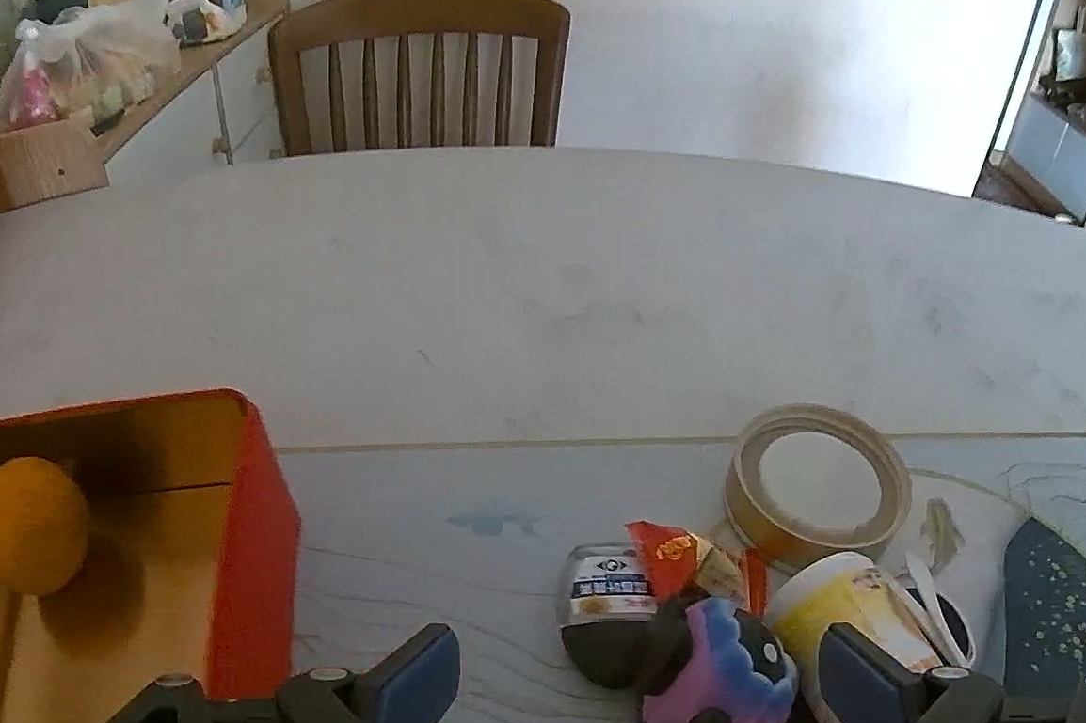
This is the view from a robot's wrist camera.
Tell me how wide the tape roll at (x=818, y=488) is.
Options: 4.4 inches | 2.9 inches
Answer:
2.9 inches
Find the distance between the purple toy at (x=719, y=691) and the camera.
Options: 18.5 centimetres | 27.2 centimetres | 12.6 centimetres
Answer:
18.5 centimetres
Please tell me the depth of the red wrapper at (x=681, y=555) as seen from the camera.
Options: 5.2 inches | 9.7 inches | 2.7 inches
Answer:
9.7 inches
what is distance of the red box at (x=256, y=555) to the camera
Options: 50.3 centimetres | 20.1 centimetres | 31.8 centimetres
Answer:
20.1 centimetres
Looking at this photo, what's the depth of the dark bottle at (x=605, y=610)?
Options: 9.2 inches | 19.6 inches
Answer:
9.2 inches
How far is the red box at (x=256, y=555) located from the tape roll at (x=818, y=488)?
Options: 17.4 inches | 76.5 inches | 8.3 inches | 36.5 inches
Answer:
8.3 inches
